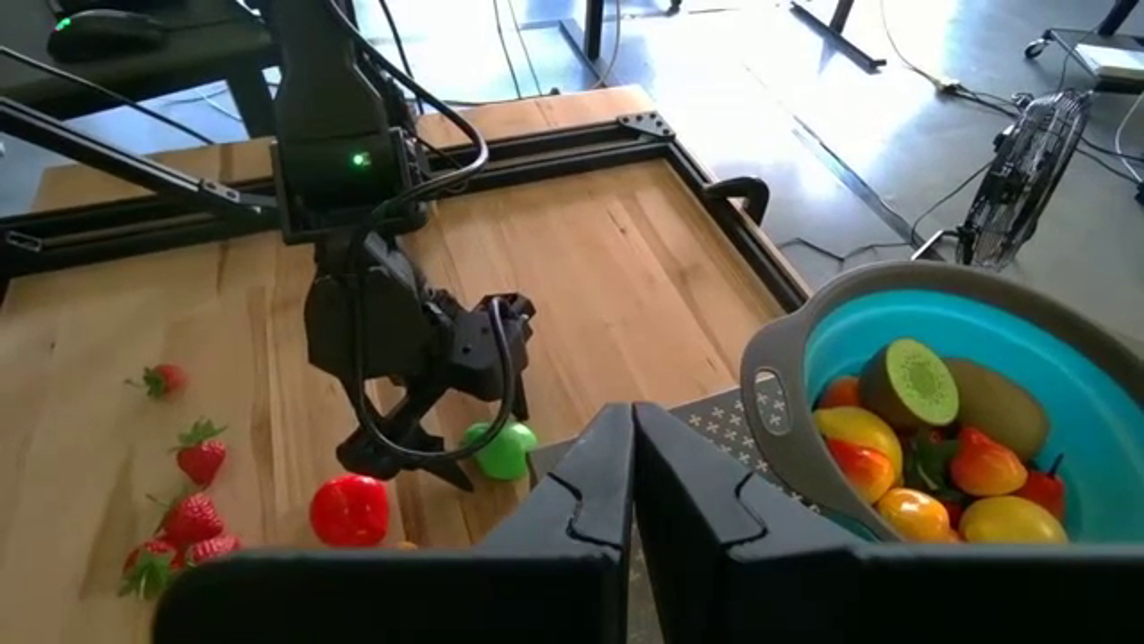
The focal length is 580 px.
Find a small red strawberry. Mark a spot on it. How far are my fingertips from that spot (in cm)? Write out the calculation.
Where the fingertips would meet: pixel (640, 419), depth ≈ 10.9 cm
Small red strawberry: pixel (152, 564), depth ≈ 38.2 cm
Ahead = object depth − fingertip depth = 38.2 − 10.9 = 27.3 cm
Right of the fingertips ≈ -29.9 cm
Down from the fingertips ≈ 14.4 cm
Straight-line distance = √(ahead² + right² + down²) = √(27.3² + (-29.9)² + 14.4²) = 43.0 cm
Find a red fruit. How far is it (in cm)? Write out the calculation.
Pixel: (351, 501)
Opposite edges: (310, 510), (386, 510)
Size in pixels = 386 − 310 = 76 px
Actual size ≈ 5.3 cm
Depth = focal length × actual size ÷ size in pixels = 580 × 5.3 ÷ 76 = 40.4 cm
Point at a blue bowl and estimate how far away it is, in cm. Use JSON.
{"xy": [975, 315], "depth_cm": 34.0}
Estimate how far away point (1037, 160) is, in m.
1.61
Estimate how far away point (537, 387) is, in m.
0.52
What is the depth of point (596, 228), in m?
0.67
